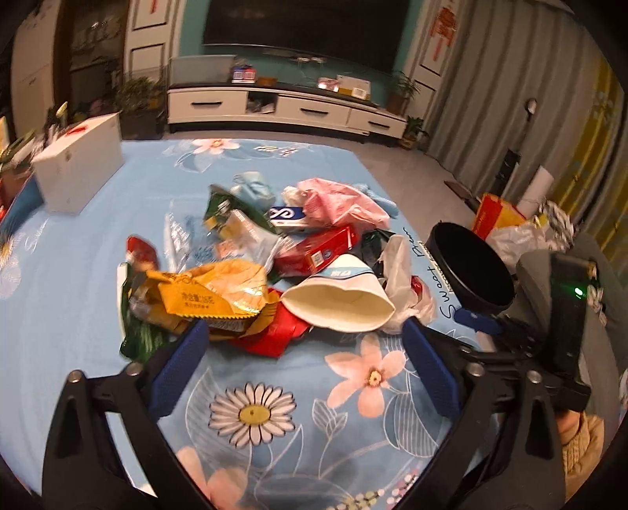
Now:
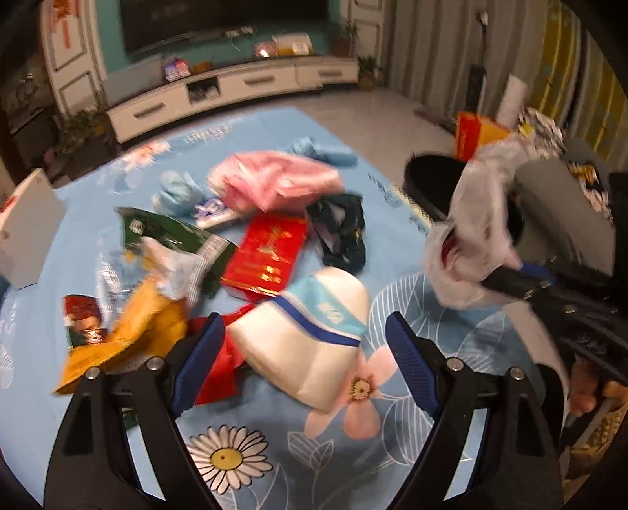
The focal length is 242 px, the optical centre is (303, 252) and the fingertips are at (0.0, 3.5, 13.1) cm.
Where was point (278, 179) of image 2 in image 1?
[351, 205]
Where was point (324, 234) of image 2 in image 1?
[368, 256]
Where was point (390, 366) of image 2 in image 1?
[398, 366]
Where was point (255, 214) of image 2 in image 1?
[323, 227]
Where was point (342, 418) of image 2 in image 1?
[357, 397]
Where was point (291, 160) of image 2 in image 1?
[360, 195]
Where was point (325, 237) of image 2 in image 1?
[368, 258]
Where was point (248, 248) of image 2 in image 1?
[306, 251]
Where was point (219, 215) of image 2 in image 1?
[289, 220]
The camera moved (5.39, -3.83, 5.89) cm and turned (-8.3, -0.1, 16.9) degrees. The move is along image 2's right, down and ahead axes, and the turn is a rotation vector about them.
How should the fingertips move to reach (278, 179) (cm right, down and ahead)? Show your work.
Match in image 1: (351, 205)
Lens distortion: small
Corrected for the turn = (351, 205) rotated by (8.3, 0.1, -16.9) degrees = (332, 155)
Parallax in x = 332 - 278 = 54 px
Pixels from centre = 332 - 303 = 29 px
Depth = (focal length * move right - pixels from centre * move ahead) / parallax = (242 * 5.39 - 29 * 5.89) / 54 = (1304.38 - 170.81) / 54 = 1133.57 / 54 = 21.0 cm
Right of the camera ~ -2.3 cm
Down from the camera ~ -6.5 cm
Offset = (right, down, depth) - fingertips = (-2.3, -6.5, 21.0) - (0.0, 3.5, 13.1) = (-2.3, -10.0, 7.9) cm
If I closed now, would that point be between the fingertips? no
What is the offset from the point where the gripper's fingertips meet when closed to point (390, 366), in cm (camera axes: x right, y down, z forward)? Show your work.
Match in image 1: (398, 366)
Lens distortion: noticeable, but triangulation still works here
Corrected for the turn = (398, 366) rotated by (8.3, 0.1, -16.9) degrees = (417, 296)
Parallax in y = 296 - 366 = -70 px
Pixels from centre = 296 - 252 = 44 px
Depth = (focal length * move down - pixels from centre * move ahead) / parallax = (242 * (-3.83) - 44 * 5.89) / (-70) = (-926.86 - 259.16) / (-70) = -1186.02 / (-70) = 16.9 cm
Right of the camera ~ 6.9 cm
Down from the camera ~ 9.1 cm
Offset = (right, down, depth) - fingertips = (6.9, 9.1, 16.9) - (0.0, 3.5, 13.1) = (6.9, 5.6, 3.8) cm
If I closed now, would that point be between the fingertips? no
